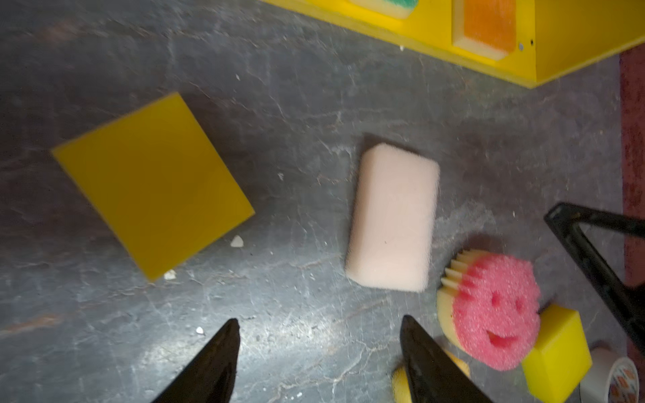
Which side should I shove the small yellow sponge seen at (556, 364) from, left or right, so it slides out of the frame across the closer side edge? left
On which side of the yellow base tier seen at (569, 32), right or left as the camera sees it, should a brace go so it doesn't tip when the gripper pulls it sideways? left
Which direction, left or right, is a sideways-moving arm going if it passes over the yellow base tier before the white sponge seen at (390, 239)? left
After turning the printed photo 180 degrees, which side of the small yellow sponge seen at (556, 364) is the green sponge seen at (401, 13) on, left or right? right
